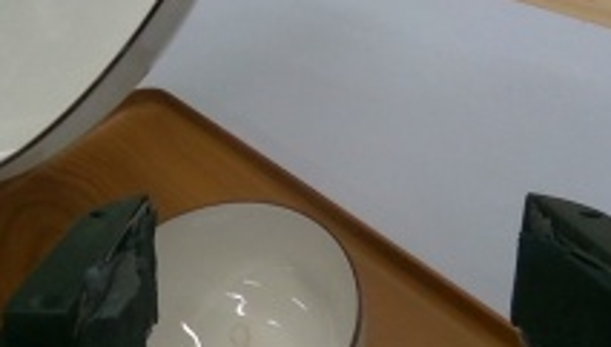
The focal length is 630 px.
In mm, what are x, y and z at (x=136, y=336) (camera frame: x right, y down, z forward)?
(-24, 23, 85)

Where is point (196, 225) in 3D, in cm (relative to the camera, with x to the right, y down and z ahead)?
(-4.8, 2.3, 27.1)

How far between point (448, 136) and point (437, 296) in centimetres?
11.8

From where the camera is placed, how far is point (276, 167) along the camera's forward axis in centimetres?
36.7

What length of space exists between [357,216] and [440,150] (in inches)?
2.61

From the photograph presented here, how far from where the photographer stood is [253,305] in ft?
0.911

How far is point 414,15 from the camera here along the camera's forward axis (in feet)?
1.551

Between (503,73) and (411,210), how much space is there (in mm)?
127

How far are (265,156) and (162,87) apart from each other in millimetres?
128

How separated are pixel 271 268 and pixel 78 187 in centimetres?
19.3

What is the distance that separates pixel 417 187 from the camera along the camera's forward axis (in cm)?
35.0

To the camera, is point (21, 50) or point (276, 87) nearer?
point (21, 50)

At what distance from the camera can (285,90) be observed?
44.1cm

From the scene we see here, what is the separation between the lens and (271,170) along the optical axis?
1.220 feet

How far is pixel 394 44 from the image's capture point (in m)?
0.452

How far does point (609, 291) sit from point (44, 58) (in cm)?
22.0

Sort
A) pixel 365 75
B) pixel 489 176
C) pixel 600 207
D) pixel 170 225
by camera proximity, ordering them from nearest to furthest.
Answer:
pixel 170 225 → pixel 600 207 → pixel 489 176 → pixel 365 75

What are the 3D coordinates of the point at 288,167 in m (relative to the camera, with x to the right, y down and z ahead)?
(-0.011, -0.003, 0.383)

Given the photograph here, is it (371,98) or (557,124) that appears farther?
(371,98)

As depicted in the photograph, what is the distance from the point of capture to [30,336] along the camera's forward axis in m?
0.067

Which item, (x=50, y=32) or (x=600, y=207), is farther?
(x=600, y=207)

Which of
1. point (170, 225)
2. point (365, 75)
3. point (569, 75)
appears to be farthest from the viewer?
point (365, 75)

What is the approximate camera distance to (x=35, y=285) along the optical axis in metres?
0.072
